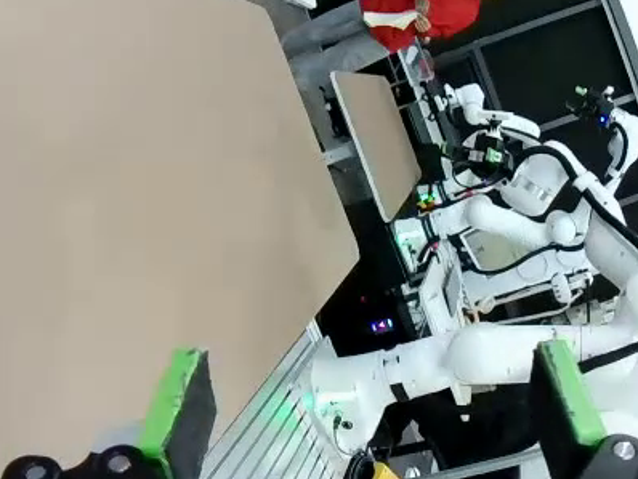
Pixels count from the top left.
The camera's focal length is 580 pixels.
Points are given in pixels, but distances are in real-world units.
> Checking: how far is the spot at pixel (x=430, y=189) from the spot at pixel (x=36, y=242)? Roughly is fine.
Just about 252 centimeters.
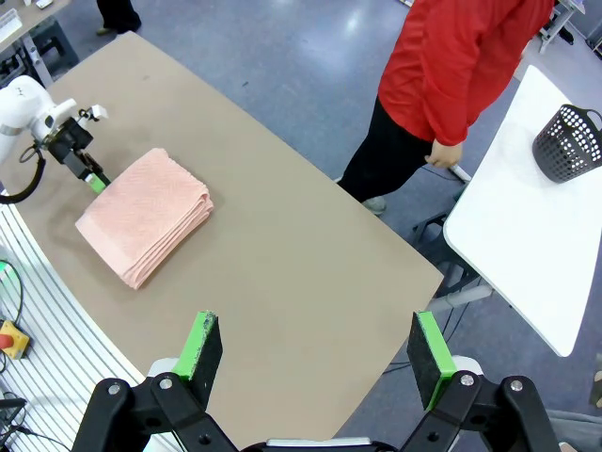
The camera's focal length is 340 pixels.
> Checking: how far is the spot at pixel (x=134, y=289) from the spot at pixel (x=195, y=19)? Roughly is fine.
Just about 228 centimeters.
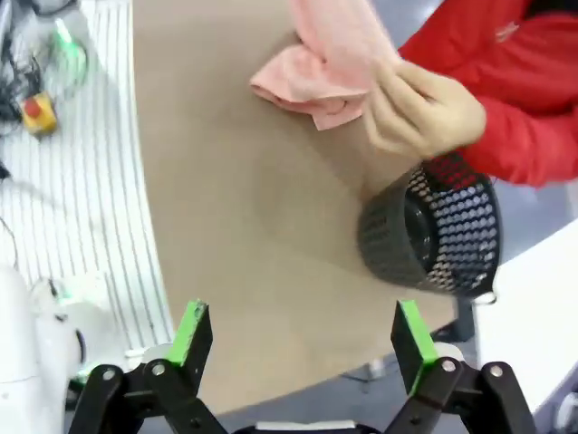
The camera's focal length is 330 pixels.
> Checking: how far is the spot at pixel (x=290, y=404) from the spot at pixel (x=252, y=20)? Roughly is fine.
Just about 152 centimeters.
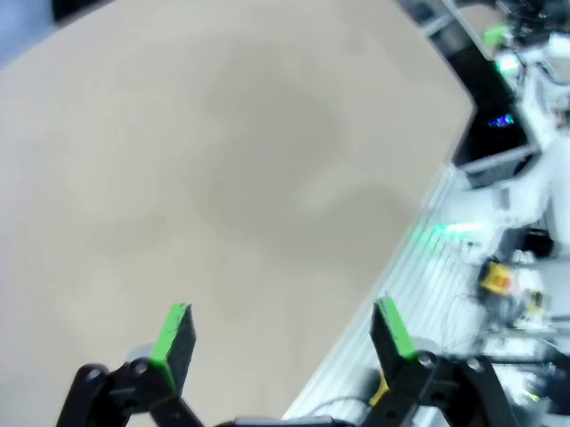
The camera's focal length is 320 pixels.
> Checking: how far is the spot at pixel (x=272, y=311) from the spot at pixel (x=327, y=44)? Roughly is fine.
Just about 44 centimeters.
